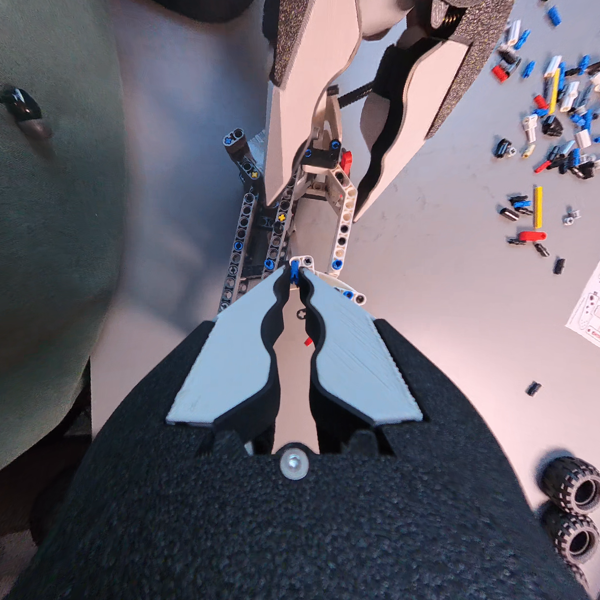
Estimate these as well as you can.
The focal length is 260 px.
Of the model at (275, 226) and the yellow axle at (537, 206), the one with the larger depth is the yellow axle.
Depth-wise, the surface at (449, 305) exceeds the surface at (155, 523) by 0.216 meters.
Looking through the camera, the white table at (424, 287) is about 0.254 meters away.
The camera sees the instruction sheet at (593, 308) at a depth of 0.283 meters.
Relative to the camera, the surface at (303, 410) sits at a depth of 0.248 meters.
Judging by eye, the surface at (395, 305) is 0.252 meters from the camera.
The scene depth at the surface at (270, 255) is 0.163 meters.
